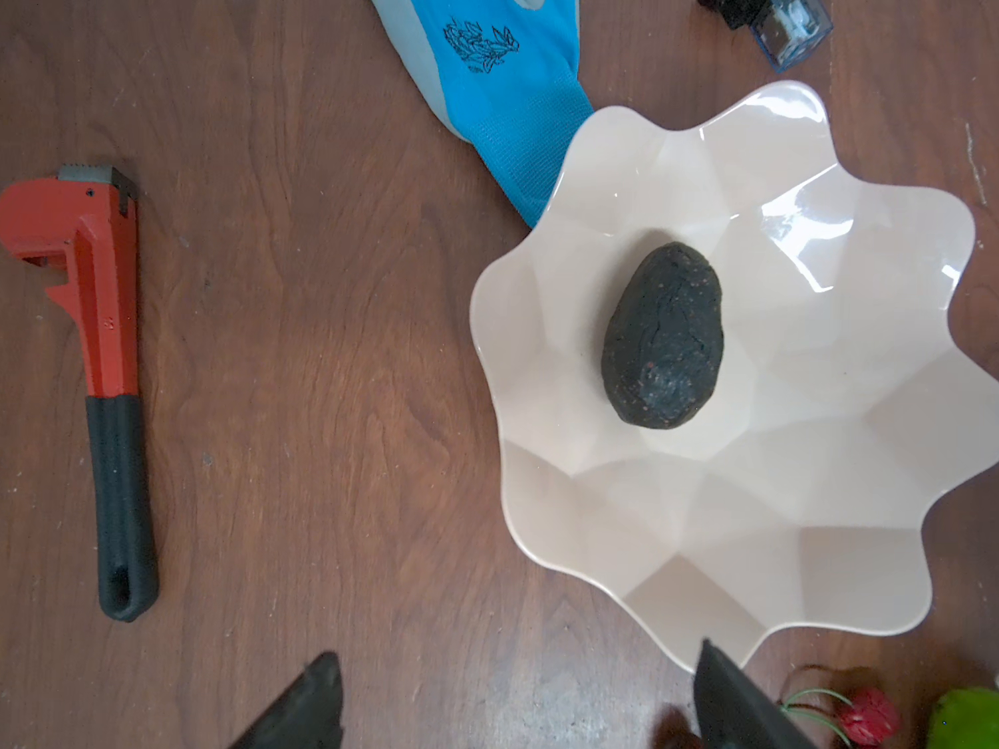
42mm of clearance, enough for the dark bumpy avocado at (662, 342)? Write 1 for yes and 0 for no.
0

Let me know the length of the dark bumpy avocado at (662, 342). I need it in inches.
approximately 3.4in

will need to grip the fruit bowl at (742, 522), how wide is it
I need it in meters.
approximately 0.239m

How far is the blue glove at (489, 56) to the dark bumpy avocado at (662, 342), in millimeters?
approximately 196mm

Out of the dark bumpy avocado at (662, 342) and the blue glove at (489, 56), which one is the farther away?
the blue glove

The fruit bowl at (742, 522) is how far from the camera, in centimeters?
approximately 23.9cm

